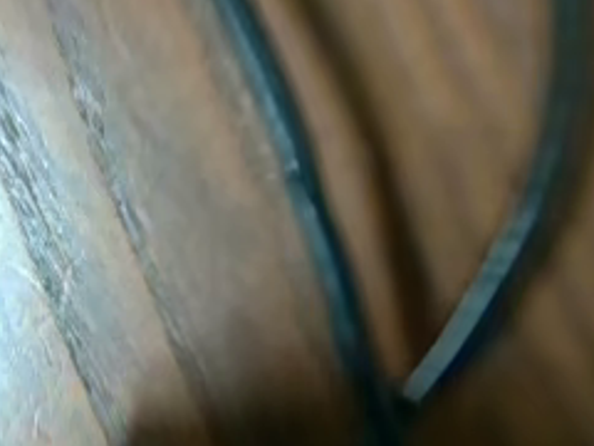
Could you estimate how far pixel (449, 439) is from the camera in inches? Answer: 4.4
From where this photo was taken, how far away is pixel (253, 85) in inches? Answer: 4.3
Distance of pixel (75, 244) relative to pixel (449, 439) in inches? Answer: 2.3
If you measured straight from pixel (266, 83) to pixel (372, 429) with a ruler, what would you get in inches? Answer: 2.0
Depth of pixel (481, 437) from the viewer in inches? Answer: 4.4
